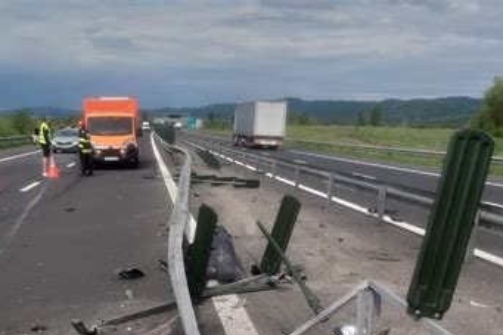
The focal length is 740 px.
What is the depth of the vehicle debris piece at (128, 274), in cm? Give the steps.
Endpoints: (116, 274), (144, 272)
Actual size ≈ 32.7 cm
Size in the image = √((144 − 116)² + (274 − 272)²) = 28 px
Depth = focal length × actual size / size in the image = 740 × 32.7 / 28 = 864.2 cm
